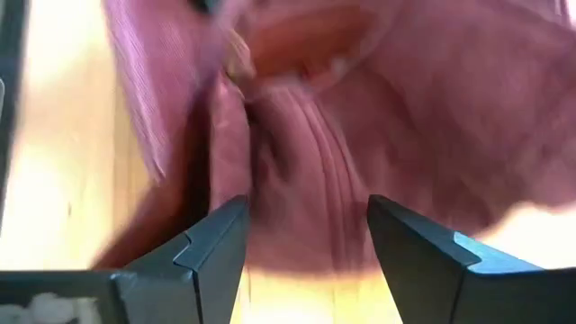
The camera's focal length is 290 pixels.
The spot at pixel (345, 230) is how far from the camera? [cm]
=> 12.0 centimetres
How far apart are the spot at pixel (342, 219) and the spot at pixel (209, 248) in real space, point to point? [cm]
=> 6.8 centimetres
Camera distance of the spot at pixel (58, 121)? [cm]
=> 17.5 centimetres
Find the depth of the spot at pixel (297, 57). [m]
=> 0.136 metres
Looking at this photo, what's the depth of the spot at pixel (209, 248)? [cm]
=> 6.5 centimetres
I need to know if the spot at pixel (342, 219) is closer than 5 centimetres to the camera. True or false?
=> False
